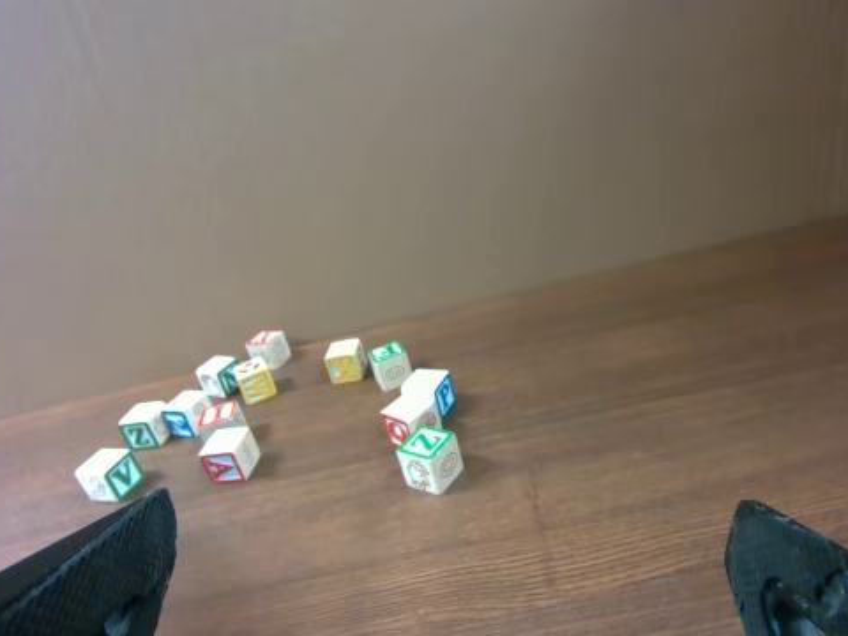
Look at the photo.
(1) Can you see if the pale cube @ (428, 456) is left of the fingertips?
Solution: Yep.
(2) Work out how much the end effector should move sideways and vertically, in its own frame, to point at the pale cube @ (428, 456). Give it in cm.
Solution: 1.7 centimetres to the left; 16.6 centimetres down.
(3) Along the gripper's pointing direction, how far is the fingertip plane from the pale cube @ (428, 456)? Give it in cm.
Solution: 22.8 centimetres.
